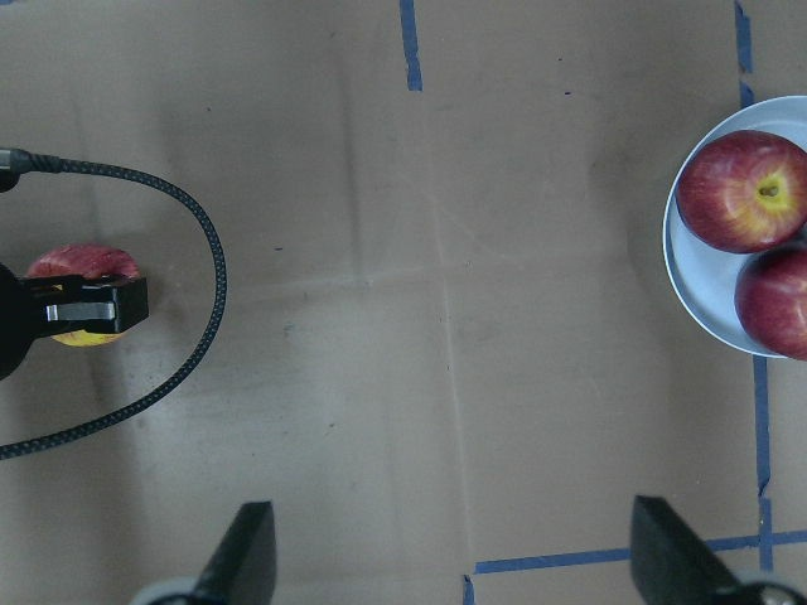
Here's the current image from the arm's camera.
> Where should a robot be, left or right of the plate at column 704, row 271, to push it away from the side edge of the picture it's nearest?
Right.
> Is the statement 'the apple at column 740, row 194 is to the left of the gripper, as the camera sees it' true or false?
False.
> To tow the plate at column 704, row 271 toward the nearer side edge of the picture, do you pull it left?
No.
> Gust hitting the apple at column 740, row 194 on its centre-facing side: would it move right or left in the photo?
Right.
